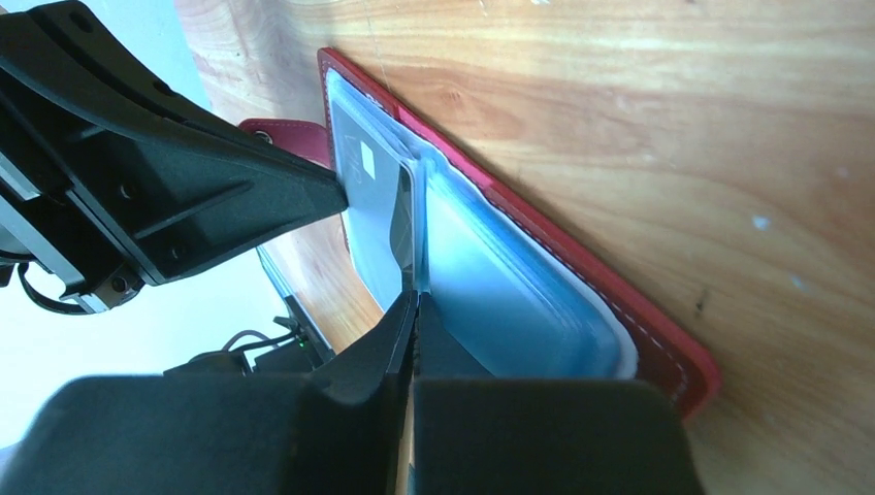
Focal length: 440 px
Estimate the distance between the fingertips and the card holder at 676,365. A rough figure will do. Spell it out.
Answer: Nine centimetres
